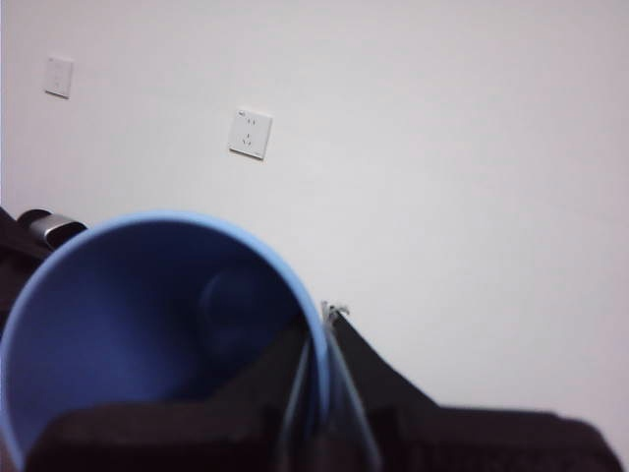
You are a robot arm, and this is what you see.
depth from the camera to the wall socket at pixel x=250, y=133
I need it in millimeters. 926
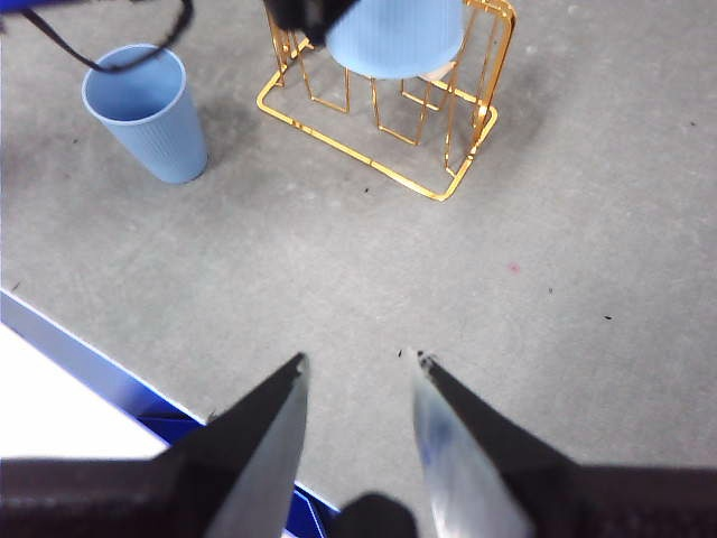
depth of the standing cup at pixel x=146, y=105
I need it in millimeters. 463
